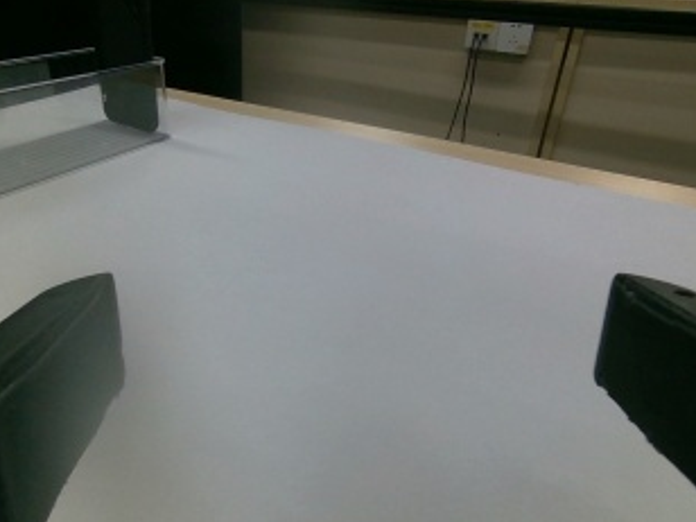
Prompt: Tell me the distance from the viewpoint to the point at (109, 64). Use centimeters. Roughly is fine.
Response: 45 cm

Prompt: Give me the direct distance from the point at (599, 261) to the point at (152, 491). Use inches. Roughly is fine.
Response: 11 in

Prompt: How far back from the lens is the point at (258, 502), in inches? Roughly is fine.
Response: 6 in

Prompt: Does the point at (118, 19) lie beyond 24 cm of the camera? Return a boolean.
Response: True

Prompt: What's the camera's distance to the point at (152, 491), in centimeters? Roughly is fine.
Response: 16 cm

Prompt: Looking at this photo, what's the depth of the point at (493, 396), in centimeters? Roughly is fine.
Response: 21 cm

